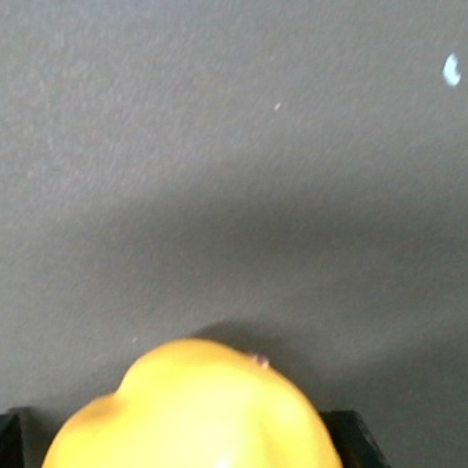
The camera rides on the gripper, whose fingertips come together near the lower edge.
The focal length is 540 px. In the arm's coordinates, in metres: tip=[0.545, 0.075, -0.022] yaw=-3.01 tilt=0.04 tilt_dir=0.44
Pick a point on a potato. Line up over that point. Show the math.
Potato: at (187, 461)
Spot straight below the gripper: (178, 448)
Gap right in the picture ≈ 0.007 m
Gap up in the picture ≈ 0.021 m (measured in the arm's xy plane; from this camera angle, the point appears below the landing spot)
Picture right, in the arm's axes = (cos(yaw), sin(yaw)) = (cos(-3.01), sin(-3.01)) = (-0.991, -0.131)
Picture up, in the arm's axes = (-sin(yaw), cos(yaw)) = (0.131, -0.991)
Move = gap right · picture right + gap up · picture up = 0.007 · (-0.991, -0.131) + 0.021 · (0.131, -0.991) = (-0.004, -0.022) m
New position = tip + move = (0.545, 0.075) + (-0.004, -0.022) = (0.541, 0.053) m
Length of the move = √((-0.004)² + (-0.022)²) = 0.022 m
Lined up to begin with (within 0.02 m)? 0.022 ≥ 0.02, so no
